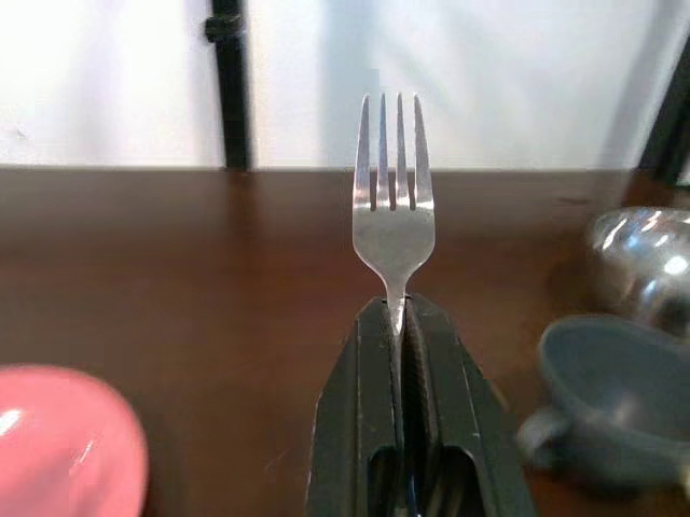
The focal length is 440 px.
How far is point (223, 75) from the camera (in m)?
0.65
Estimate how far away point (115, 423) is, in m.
0.23
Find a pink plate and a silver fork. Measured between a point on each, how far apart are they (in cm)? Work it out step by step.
Pink plate: pixel (72, 442), depth ≈ 23.1 cm
Silver fork: pixel (394, 234), depth ≈ 11.7 cm
Difference across the image ≈ 19.0 cm
Depth difference = 23.1 − 11.7 = 11.4 cm
Straight-line distance = √(difference across the image² + depth difference²) = √(19.0² + 11.4²) = 22.2 cm
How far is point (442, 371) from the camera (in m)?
0.07
